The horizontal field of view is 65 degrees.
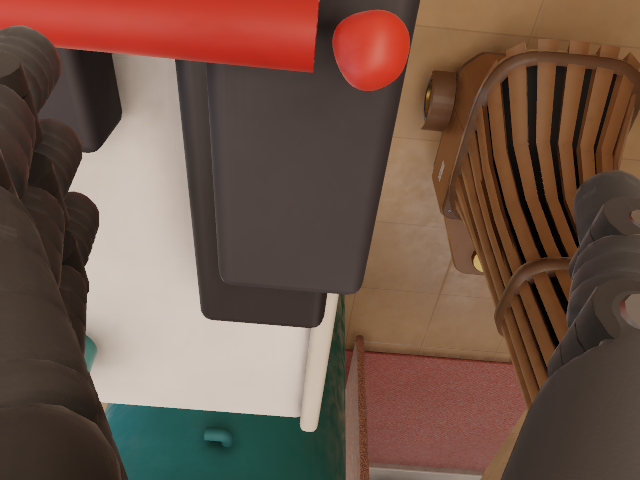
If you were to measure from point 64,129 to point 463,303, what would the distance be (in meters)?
1.801

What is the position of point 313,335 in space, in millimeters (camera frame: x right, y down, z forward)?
(-6, 85, 444)

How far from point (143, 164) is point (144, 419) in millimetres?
798

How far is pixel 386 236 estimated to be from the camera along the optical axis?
1617 millimetres

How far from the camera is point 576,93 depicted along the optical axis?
976 mm

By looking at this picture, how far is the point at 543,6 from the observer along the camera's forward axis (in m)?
1.153

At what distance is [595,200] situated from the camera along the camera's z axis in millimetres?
125

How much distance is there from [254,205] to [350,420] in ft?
5.804

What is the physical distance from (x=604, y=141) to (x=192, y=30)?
1026 mm

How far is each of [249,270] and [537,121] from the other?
866 millimetres

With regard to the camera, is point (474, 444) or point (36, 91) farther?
point (474, 444)

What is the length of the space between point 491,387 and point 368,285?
2.636ft

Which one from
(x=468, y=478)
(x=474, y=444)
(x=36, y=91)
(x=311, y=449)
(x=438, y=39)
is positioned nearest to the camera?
(x=36, y=91)

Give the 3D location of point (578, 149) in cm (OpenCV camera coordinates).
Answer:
(51.5, -18.0, 99.1)

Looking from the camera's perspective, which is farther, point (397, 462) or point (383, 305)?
point (397, 462)

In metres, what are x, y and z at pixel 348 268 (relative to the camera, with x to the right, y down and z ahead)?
(0.017, 0.017, 0.297)

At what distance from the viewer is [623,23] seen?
1.171 metres

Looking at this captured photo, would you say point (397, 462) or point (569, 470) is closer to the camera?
point (569, 470)

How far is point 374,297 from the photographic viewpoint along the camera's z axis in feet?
5.922

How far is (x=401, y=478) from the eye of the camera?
8.594ft

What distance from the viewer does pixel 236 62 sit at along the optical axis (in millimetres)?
189

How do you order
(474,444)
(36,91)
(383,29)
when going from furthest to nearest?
(474,444)
(383,29)
(36,91)

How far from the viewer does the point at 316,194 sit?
263 mm
